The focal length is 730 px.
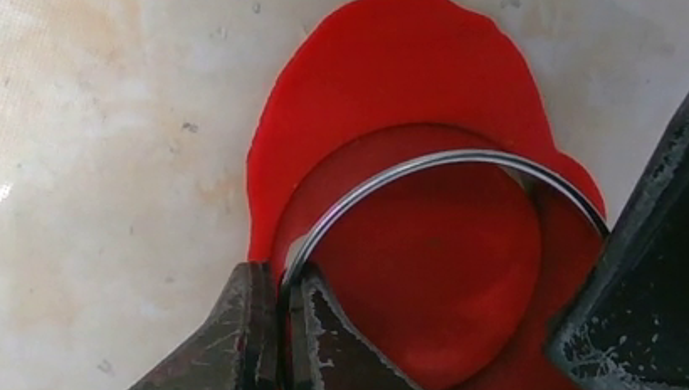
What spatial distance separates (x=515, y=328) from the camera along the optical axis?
0.520 ft

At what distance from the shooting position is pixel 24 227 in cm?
15.2

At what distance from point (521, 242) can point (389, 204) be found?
0.099 ft

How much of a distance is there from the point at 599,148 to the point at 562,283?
35mm

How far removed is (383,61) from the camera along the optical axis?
15.0cm

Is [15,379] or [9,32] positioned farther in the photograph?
[15,379]

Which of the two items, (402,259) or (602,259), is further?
(402,259)

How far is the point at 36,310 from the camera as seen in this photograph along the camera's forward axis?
0.520 feet

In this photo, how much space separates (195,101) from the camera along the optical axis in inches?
5.94

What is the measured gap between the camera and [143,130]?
151 millimetres

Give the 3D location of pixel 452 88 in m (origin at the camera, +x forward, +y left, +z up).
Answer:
(0.152, -0.022, 0.022)

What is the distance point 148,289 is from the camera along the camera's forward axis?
162 millimetres

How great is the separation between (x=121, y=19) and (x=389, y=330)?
0.274 ft

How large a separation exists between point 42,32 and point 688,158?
0.12 m

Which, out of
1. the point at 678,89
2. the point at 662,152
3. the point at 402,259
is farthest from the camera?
the point at 678,89

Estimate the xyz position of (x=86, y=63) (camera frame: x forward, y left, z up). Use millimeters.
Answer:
(144, 53, 27)

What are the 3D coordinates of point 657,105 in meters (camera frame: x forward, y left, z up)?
(0.170, -0.071, 0.021)

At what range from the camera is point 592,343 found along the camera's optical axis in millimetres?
134

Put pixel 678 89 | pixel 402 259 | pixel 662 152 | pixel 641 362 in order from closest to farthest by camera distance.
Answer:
1. pixel 662 152
2. pixel 641 362
3. pixel 402 259
4. pixel 678 89

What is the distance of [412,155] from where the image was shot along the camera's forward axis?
14.1 cm

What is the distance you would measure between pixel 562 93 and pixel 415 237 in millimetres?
49

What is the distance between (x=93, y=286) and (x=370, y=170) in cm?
6.9
